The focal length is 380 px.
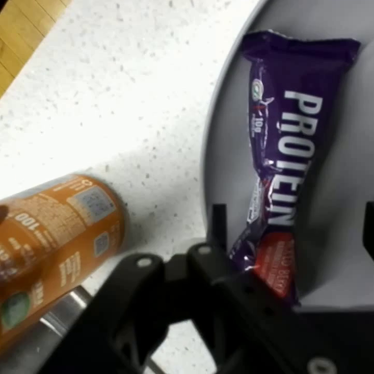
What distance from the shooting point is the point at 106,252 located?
21.1 centimetres

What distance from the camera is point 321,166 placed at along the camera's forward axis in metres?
0.18

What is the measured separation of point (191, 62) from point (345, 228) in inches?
4.47

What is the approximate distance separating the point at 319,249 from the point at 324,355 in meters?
0.13

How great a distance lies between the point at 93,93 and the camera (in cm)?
21.3

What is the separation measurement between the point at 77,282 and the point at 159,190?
0.207 ft

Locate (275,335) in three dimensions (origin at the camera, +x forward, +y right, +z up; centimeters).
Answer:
(7.6, 1.8, -3.0)

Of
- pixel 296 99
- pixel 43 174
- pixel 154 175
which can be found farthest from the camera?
pixel 43 174

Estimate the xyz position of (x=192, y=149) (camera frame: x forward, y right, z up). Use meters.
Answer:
(0.203, 0.003, 0.020)

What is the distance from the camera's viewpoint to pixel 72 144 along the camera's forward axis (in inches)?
8.92

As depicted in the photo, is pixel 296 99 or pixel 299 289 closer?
pixel 296 99

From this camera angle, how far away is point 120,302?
0.329 ft

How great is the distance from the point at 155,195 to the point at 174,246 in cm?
3.3

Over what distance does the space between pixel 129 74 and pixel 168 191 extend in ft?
0.22

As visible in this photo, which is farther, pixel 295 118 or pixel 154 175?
pixel 154 175

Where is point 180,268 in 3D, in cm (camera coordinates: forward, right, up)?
(12.6, -0.2, -2.7)

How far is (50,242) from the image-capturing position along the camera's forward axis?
6.73 inches

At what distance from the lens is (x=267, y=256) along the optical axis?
16.6cm

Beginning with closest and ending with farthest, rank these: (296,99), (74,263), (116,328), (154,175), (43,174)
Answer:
(116,328) → (296,99) → (74,263) → (154,175) → (43,174)

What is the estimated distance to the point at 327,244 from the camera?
0.620 ft

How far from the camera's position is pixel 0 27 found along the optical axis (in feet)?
4.14

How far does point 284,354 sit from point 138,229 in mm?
165

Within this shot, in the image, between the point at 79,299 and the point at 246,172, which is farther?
the point at 79,299
